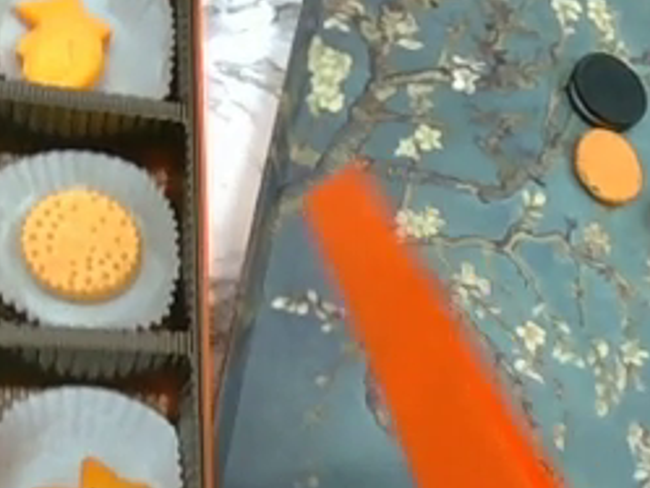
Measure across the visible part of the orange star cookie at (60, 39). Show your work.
Real size ≈ 3.7 cm
Opposite edges: (19, 39), (108, 39)
Apparent size = 108 - 19 = 89 px
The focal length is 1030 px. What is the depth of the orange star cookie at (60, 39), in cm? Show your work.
Distance = focal length · real size / apparent size = 1030 · 3.7 / 89 = 42.8 cm
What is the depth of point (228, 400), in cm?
42.4
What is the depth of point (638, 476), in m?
0.495
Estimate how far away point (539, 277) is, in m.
0.511
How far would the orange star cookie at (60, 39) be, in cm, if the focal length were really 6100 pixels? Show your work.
Distance = focal length · real size / apparent size = 6100 · 3.7 / 89 = 253.6 cm
